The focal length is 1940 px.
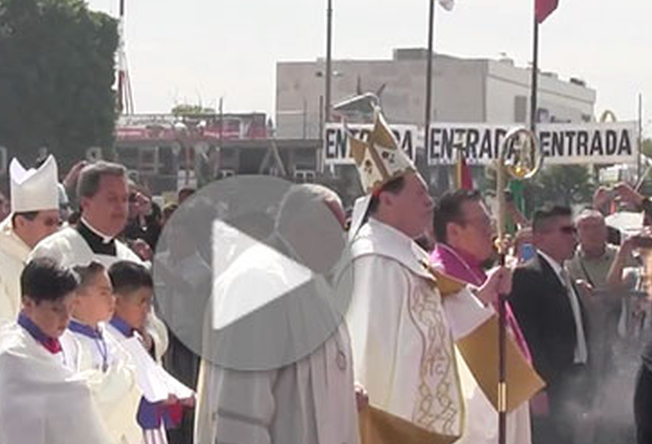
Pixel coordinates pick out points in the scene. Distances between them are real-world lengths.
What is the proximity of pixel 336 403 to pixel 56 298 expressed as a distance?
1333 mm

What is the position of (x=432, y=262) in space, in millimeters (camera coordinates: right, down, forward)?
(453, 173, 8295)

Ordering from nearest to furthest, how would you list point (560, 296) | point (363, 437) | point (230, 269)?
1. point (230, 269)
2. point (363, 437)
3. point (560, 296)

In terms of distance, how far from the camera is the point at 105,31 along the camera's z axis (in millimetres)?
63684

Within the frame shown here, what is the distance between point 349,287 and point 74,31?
56.0 metres

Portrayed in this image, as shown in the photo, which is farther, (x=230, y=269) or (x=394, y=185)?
(x=394, y=185)

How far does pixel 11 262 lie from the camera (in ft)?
28.4

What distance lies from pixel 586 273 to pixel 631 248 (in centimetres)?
61

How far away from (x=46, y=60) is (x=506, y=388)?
54.1 m

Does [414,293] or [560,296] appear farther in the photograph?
[560,296]

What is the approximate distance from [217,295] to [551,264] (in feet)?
16.0

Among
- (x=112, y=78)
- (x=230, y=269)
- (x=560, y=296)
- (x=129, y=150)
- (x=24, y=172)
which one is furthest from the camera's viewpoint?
(x=129, y=150)

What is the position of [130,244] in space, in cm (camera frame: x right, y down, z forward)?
(-137, 16, 1358)

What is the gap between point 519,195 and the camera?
14869mm

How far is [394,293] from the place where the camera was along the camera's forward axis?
7.34 metres

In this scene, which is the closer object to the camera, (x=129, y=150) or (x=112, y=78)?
(x=112, y=78)

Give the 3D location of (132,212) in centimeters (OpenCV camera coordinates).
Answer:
(-145, -8, 1452)

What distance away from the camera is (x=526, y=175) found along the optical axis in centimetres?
868

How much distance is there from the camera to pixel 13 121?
59.3 metres

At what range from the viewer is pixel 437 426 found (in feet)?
23.8

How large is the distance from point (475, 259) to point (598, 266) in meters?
4.95

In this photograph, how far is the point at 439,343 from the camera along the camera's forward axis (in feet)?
24.4

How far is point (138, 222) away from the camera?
1485 centimetres
